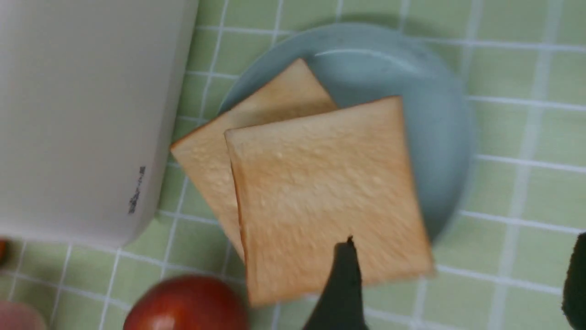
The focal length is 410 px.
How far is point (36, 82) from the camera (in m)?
0.21
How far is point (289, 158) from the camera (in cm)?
26.9
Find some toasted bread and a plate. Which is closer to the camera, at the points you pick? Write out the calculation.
Toasted bread: pixel (324, 180), depth ≈ 26.3 cm
Plate: pixel (371, 64), depth ≈ 30.3 cm
Depths: 26.3 < 30.3
Closer to the camera: toasted bread
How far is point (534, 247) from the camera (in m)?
0.27
